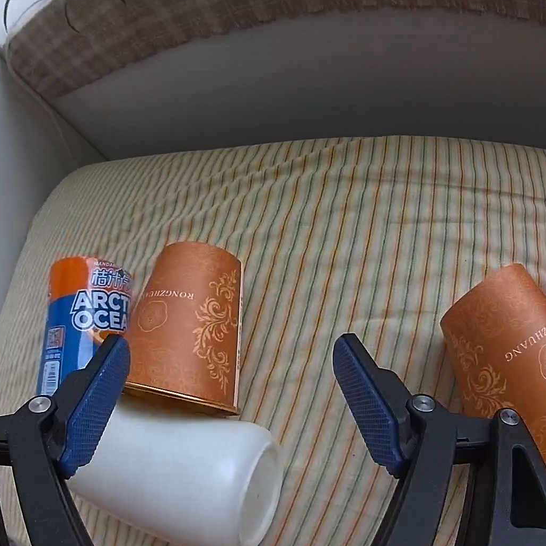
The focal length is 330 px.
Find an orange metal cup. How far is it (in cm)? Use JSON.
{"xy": [183, 335], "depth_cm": 14.4}
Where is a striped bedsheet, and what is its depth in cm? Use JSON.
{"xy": [363, 237], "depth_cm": 18.8}
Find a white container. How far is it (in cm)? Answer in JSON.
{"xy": [195, 481], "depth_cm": 10.0}
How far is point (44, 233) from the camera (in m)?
0.352
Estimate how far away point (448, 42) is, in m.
0.195
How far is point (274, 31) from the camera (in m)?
0.251
